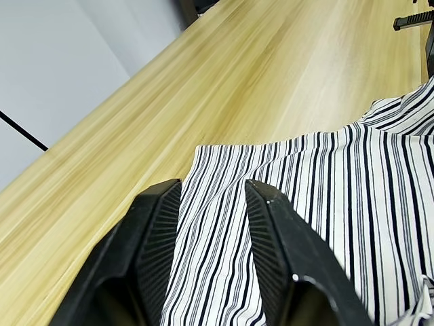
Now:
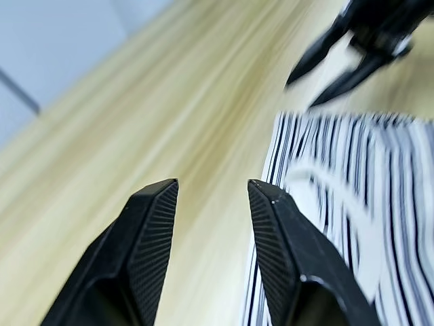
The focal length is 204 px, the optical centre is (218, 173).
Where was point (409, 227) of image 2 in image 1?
[367, 248]
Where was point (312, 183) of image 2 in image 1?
hidden
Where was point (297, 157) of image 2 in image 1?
hidden
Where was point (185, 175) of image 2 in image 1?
hidden
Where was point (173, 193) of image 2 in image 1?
on the gripper
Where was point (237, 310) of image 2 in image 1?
out of view
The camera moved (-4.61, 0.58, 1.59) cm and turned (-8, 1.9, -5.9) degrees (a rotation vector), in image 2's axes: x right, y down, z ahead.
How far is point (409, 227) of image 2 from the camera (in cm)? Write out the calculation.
In image 1: (367, 248)
Lens distortion: small
With the camera's turn undone = (367, 248) rotated by (8, -1.9, 5.9) degrees = (344, 229)
Disparity in x = 344 - 409 = -65 px
Pixels from centre = 344 - 218 = 126 px
Depth = (focal length × move right - pixels from centre × move ahead) / disparity = (204 × (-4.61) - 126 × 1.59) / (-65) = (-940.44 - 200.34) / (-65) = -1140.78 / (-65) = 17.6 cm
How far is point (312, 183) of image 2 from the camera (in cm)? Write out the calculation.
In image 1: hidden, so can't triangulate
Depth by eye ≈ 22.3 cm
